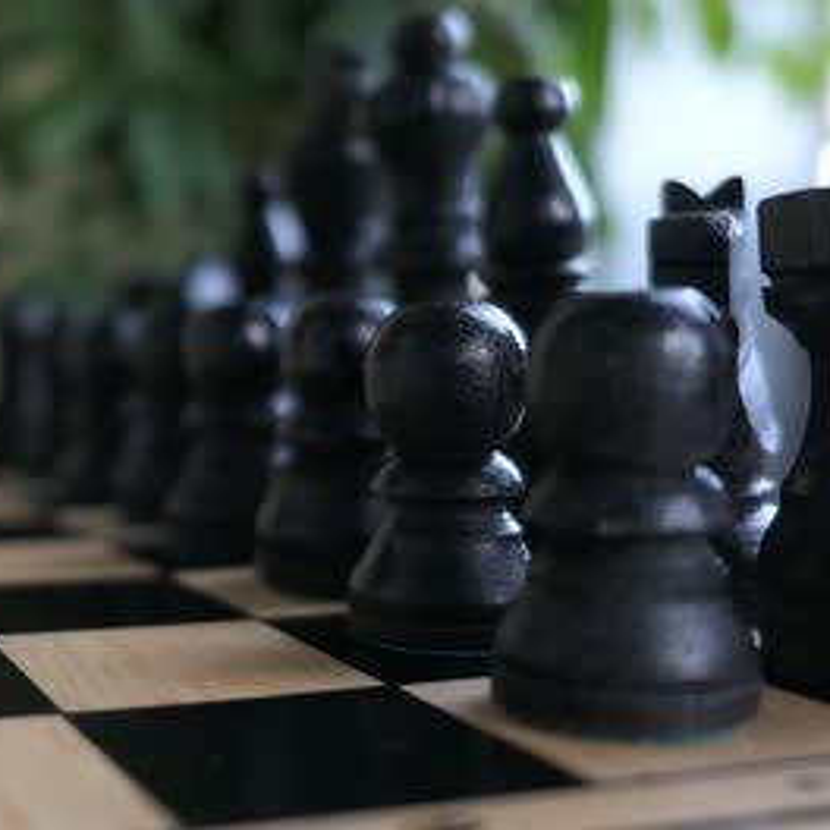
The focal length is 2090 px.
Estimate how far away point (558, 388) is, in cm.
17.9
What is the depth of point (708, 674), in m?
0.17
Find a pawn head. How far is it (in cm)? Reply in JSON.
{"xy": [633, 381], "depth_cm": 17.5}
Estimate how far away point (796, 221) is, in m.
0.18
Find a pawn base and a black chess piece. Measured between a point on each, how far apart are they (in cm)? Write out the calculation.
Pawn base: at (620, 705), depth: about 17.4 cm
Black chess piece: at (627, 529), depth: about 17.6 cm
Offset in the image plane: about 1.5 cm
Depth offset = 17.6 - 17.4 = 0.2 cm
Distance = sqrt(offset in the image plane^2 + depth offset^2) = sqrt(1.5^2 + 0.2^2) = 1.5 cm
